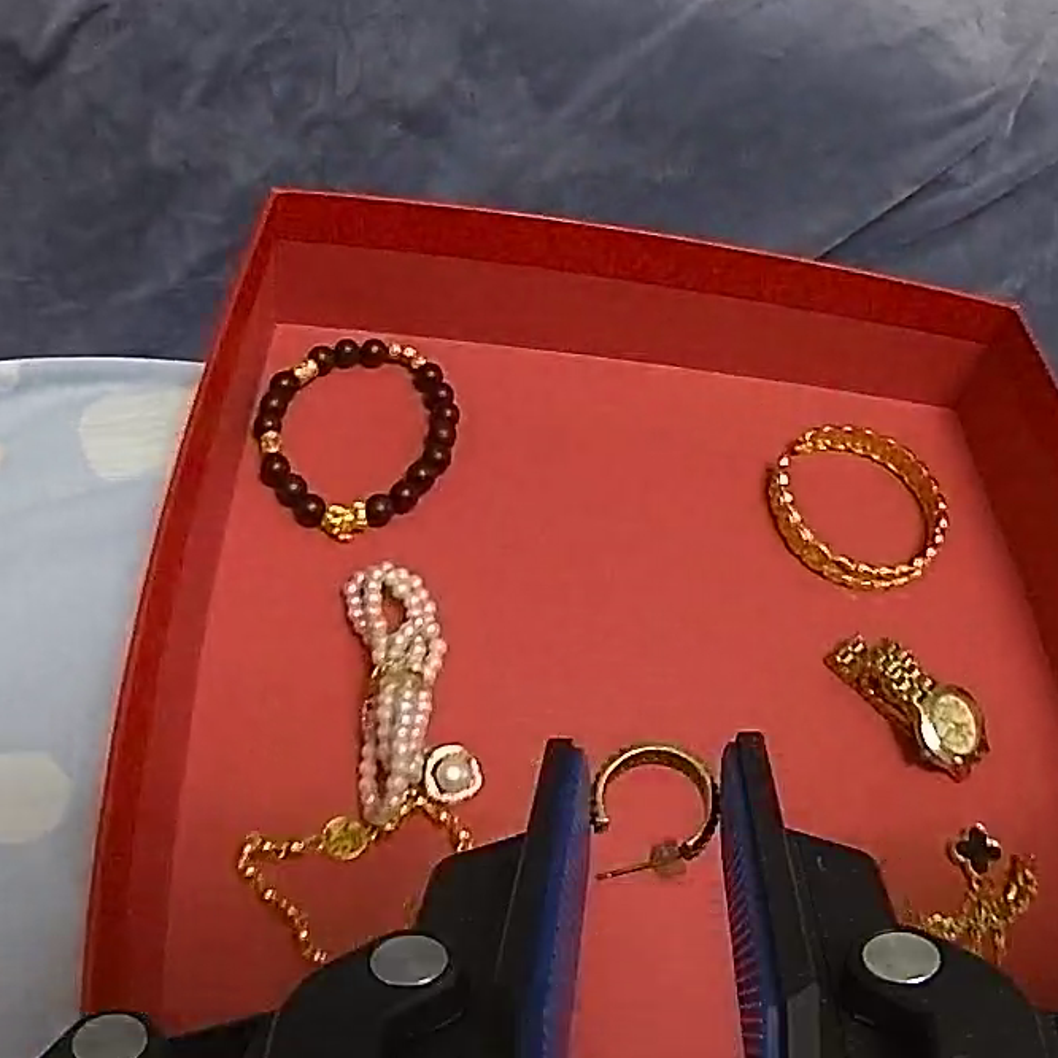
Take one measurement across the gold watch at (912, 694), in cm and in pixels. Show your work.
Real size ≈ 4.5 cm
Edge pixels: (861, 637), (974, 764)
Size in the image = √((974 - 861)² + (764 - 637)²) = 170 px
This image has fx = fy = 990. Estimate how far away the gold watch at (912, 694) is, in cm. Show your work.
Distance from the camera = focal length · real size / size in the image = 990 · 4.5 / 170 = 26.2 cm
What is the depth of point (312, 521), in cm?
24.0
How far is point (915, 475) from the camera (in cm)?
30.6
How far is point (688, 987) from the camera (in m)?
0.20
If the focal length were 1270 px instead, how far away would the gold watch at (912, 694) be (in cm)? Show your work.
Distance from the camera = focal length · real size / size in the image = 1270 · 4.5 / 170 = 33.6 cm
